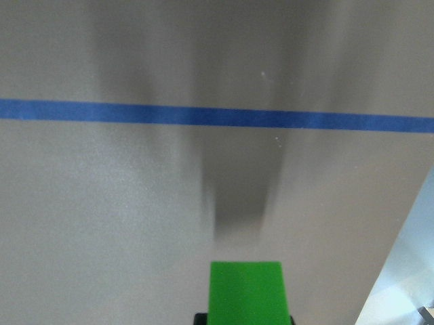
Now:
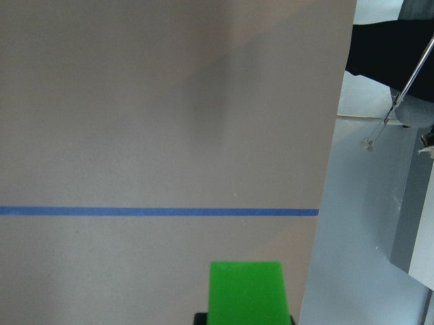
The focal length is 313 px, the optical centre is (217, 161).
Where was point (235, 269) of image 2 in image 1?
moved
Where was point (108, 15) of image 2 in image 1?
out of view
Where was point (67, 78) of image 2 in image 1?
out of view
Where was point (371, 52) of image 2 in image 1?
out of view
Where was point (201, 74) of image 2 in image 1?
out of view
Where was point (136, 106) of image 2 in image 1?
out of view
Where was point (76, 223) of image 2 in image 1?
out of view
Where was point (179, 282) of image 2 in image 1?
[138, 249]
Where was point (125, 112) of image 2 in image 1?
out of view
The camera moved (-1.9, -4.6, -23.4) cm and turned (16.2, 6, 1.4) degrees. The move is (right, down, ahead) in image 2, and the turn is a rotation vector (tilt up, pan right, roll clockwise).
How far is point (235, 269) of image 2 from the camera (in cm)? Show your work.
In image 1: it moved, so can't triangulate
Estimated depth ≈ 13.3 cm
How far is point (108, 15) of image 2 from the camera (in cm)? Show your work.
In image 1: out of view, so can't triangulate
Estimated depth ≈ 32.1 cm
